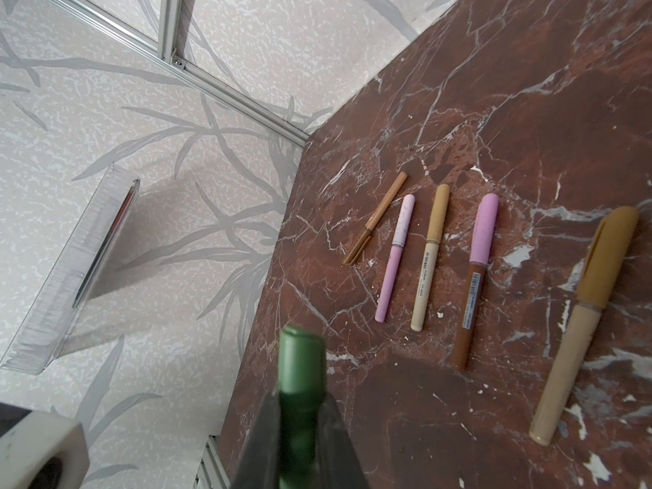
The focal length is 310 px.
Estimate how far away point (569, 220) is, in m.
0.21
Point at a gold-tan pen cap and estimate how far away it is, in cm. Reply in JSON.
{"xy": [615, 231], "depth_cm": 18.0}
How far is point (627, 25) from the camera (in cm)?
22.5
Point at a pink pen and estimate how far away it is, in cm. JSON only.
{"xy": [406, 210], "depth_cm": 35.1}
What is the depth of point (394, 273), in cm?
34.0
